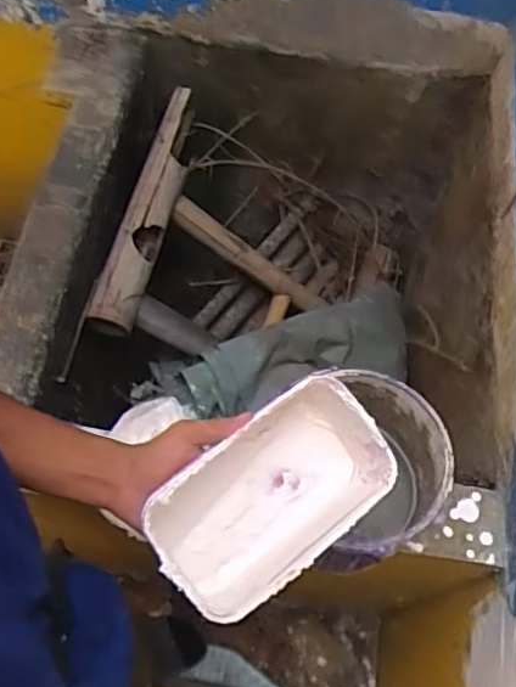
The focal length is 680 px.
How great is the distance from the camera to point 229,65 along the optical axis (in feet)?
4.079

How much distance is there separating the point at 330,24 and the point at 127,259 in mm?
520

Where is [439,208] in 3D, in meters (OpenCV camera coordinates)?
(0.405, -0.301, 1.508)

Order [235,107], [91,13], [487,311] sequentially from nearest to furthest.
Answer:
[487,311]
[91,13]
[235,107]

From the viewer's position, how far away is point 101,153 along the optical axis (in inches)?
43.73

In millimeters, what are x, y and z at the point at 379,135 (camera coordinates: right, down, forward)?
(238, -410, 1331)

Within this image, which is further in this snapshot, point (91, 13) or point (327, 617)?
point (327, 617)

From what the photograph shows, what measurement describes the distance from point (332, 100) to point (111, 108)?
1.376 ft

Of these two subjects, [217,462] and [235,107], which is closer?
[217,462]

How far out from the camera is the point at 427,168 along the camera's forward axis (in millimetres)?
1390

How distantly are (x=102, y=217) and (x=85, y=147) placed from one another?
0.161 meters

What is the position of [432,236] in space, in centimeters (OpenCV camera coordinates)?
(40.4, -24.8, 156.6)

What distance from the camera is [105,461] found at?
21.36 inches

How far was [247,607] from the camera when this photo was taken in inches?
19.04

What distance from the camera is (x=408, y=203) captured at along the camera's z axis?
60.11 inches

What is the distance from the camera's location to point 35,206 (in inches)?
41.28

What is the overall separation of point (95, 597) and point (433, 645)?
57.3 centimetres

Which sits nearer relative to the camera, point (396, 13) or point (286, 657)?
point (396, 13)

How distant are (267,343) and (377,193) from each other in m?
0.511

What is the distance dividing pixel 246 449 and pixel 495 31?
877mm

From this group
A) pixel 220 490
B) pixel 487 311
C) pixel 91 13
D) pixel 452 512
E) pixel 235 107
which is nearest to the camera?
pixel 220 490

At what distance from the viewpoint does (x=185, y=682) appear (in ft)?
4.662

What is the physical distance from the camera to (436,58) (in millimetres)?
1165
